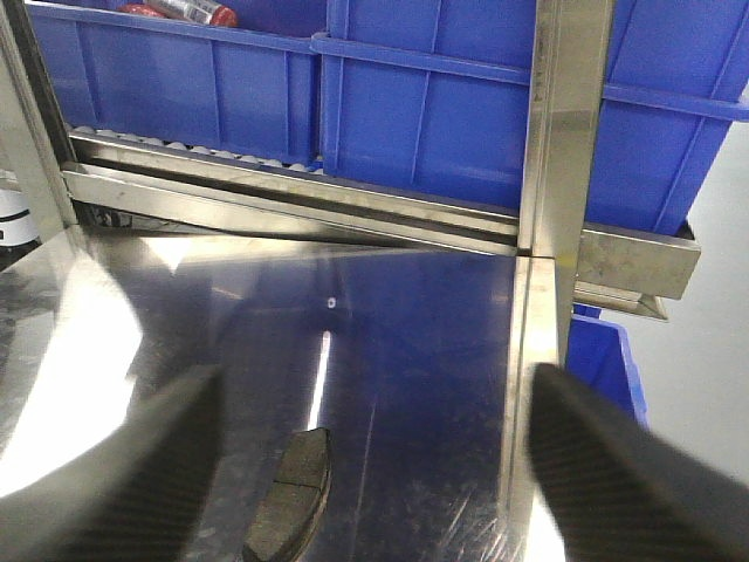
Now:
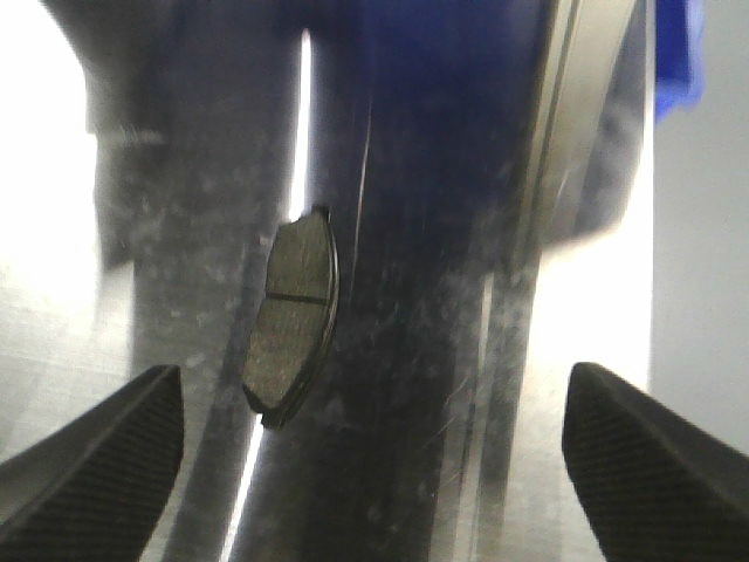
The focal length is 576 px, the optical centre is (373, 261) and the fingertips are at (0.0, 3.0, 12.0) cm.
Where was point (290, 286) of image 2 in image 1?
[294, 475]
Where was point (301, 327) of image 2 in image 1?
[298, 503]
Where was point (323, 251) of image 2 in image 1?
[322, 454]
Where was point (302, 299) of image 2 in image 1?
[302, 484]
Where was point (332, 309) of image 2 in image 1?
[323, 499]
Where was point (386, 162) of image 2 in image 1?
[376, 406]
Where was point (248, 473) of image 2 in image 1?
out of view
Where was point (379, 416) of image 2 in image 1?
out of view
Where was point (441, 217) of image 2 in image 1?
[411, 442]
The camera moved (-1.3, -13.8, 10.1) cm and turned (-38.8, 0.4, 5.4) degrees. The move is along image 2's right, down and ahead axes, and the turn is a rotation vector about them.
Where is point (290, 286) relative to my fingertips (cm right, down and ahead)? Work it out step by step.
In image 1: (294, 475)
Lens distortion: small
With the camera's turn undone = (294, 475) rotated by (38.8, -0.4, -5.4) degrees = (292, 77)
Parallax in y = 77 - 286 = -209 px
Pixels from centre = 77 - 261 = -184 px
Depth = (focal length · move down - pixels from centre · move ahead) / parallax = (576 · (-13.8) - (-184) · 10.1) / (-209) = (-7948.8 - (-1858.4)) / (-209) = -6090.4 / (-209) = 29.1 cm
Right of the camera = (x - centre x) · depth / focal length = (290 - 373) · 29.1 / 576 = -4.2 cm
Down from the camera = (y - centre y) · depth / focal length = (286 - 261) · 29.1 / 576 = 1.3 cm
Offset = (right, down, depth) - fingertips = (-4.2, 1.3, 29.1) - (0.0, 3.0, 12.0) = (-4.2, -1.7, 17.1) cm
Between the fingers? no
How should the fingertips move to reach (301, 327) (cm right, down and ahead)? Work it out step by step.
In image 1: (298, 503)
Lens distortion: small
With the camera's turn undone = (298, 503) rotated by (38.8, -0.4, -5.4) degrees = (301, 102)
Parallax in y = 102 - 327 = -225 px
Pixels from centre = 102 - 261 = -159 px
Depth = (focal length · move down - pixels from centre · move ahead) / parallax = (576 · (-13.8) - (-159) · 10.1) / (-225) = (-7948.8 - (-1605.9)) / (-225) = -6342.9 / (-225) = 28.2 cm
Right of the camera = (x - centre x) · depth / focal length = (301 - 373) · 28.2 / 576 = -3.5 cm
Down from the camera = (y - centre y) · depth / focal length = (327 - 261) · 28.2 / 576 = 3.2 cm
Offset = (right, down, depth) - fingertips = (-3.5, 3.2, 28.2) - (0.0, 3.0, 12.0) = (-3.5, 0.2, 16.2) cm
Between the fingers? no
